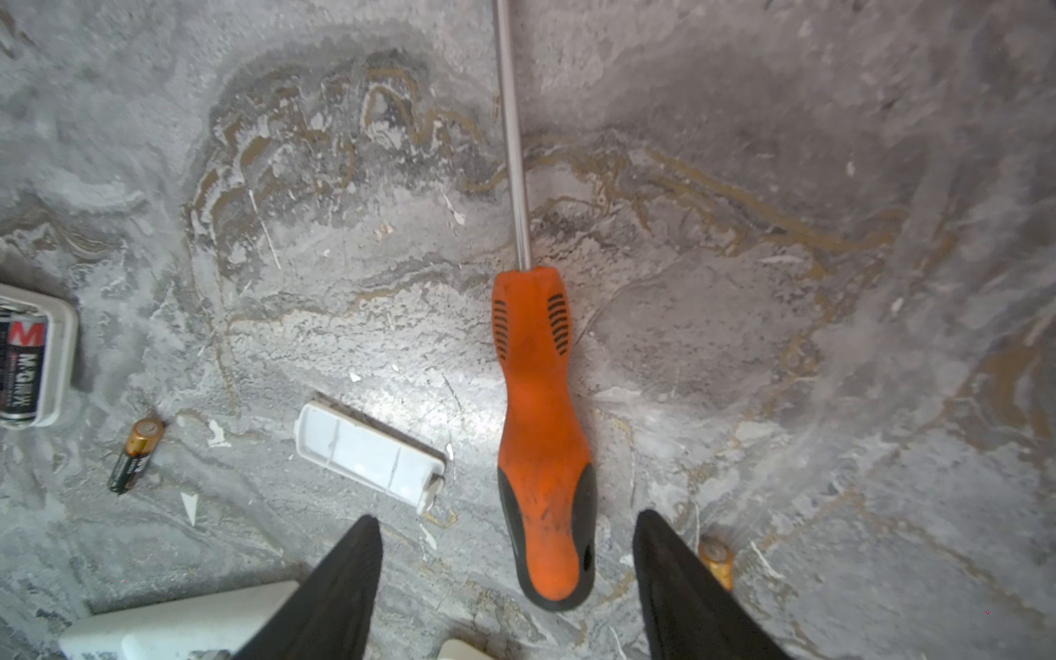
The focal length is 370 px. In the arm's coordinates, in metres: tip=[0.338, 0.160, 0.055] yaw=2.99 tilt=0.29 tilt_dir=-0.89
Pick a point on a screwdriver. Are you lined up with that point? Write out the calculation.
Screwdriver: pixel (540, 435)
Spot straight below the gripper: (510, 496)
Error right in the picture ~ 0.008 m
Error up in the picture ~ 0.018 m
Picture right, in the arm's axes = (cos(yaw), sin(yaw)) = (cos(2.99), sin(2.99)) = (-0.989, 0.151)
Picture up, in the arm's axes = (-sin(yaw), cos(yaw)) = (-0.151, -0.989)
Move = error right * picture right + error up * picture up = 0.008 * (-0.989, 0.151) + 0.018 * (-0.151, -0.989) = (-0.011, -0.017) m
New position = tip + move = (0.338, 0.160) + (-0.011, -0.017) = (0.327, 0.143) m
Length of the move = sqrt((-0.011)**2 + (-0.017)**2) = 0.02025 m
Lined up (within 0.02 m)? 0.02025 >= 0.02, so no
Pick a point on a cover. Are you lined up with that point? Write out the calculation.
Cover: pixel (368, 457)
Spot straight below the gripper: (510, 496)
Error right in the picture ~ -0.062 m
Error up in the picture ~ -0.012 m (as if seen from straight overhead; perspective puts the point's pixel above the landing spot)
Picture right, in the arm's axes = (cos(yaw), sin(yaw)) = (cos(2.99), sin(2.99)) = (-0.989, 0.151)
Picture up, in the arm's axes = (-sin(yaw), cos(yaw)) = (-0.151, -0.989)
Move = error right * picture right + error up * picture up = -0.062 * (-0.989, 0.151) + (-0.012) * (-0.151, -0.989) = (0.063, 0.003) m
New position = tip + move = (0.338, 0.160) + (0.063, 0.003) = (0.401, 0.163) m
Length of the move = sqrt(0.063**2 + 0.003**2) = 0.063 m
Lined up (within 0.02 m)? 0.063 >= 0.02, so no
